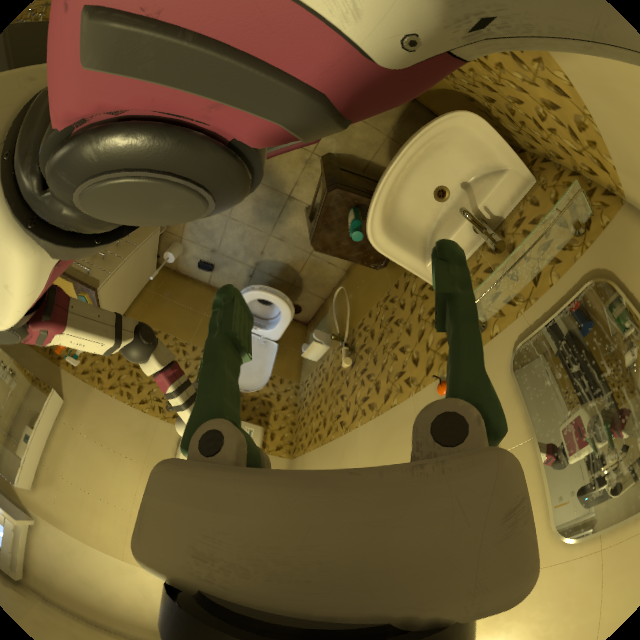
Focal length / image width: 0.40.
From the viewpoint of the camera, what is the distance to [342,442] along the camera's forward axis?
0.997 metres

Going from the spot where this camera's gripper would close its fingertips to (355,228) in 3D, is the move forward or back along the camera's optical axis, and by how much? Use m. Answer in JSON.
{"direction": "forward", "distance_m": 0.715}

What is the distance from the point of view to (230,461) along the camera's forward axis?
5.9 cm

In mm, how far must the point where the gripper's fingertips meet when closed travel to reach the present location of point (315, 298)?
1830

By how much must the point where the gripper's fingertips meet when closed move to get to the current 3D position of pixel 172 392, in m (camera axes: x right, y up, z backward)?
(-0.314, -0.170, -0.329)

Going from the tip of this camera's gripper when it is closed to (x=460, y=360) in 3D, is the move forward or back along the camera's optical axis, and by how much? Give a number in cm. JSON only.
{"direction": "back", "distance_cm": 6.7}

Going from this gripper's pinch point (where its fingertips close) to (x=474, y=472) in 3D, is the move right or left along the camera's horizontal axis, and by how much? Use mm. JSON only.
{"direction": "right", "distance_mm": 18}

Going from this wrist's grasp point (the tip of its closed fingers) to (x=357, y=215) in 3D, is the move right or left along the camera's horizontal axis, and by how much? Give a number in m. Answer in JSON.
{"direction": "right", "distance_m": 0.130}

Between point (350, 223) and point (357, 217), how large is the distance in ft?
0.114

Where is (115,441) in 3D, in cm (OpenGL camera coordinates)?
(-104.6, -62.2, -92.8)

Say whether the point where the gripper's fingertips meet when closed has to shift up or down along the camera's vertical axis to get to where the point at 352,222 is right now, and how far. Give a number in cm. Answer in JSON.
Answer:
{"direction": "up", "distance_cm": 32.7}

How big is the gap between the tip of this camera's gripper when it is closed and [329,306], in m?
1.702

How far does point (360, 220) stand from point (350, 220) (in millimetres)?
54

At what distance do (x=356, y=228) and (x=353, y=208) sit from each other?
0.160m

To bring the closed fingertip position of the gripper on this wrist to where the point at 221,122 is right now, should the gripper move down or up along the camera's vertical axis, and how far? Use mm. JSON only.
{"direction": "up", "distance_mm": 28}

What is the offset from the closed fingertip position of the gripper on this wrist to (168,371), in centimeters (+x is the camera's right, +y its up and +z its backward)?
(-32.2, -12.6, -33.2)

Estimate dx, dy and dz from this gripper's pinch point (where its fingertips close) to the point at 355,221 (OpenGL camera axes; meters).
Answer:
(0.117, 0.328, -0.728)

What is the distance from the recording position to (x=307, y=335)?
6.741 feet

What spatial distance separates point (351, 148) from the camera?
1.183 m

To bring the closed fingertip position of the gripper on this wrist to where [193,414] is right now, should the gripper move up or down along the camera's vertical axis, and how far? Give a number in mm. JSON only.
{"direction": "down", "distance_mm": 52}
